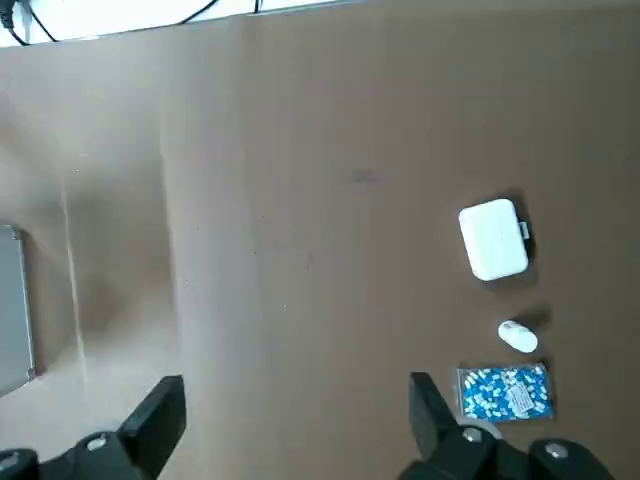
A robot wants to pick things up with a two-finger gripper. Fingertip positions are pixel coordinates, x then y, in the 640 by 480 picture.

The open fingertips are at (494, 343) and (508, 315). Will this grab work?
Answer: No

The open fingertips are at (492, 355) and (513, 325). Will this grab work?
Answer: No

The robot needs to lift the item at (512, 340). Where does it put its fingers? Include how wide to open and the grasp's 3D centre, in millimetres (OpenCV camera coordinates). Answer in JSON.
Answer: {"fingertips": [[506, 350], [526, 320]], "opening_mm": 52, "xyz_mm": [280, 135, 552]}

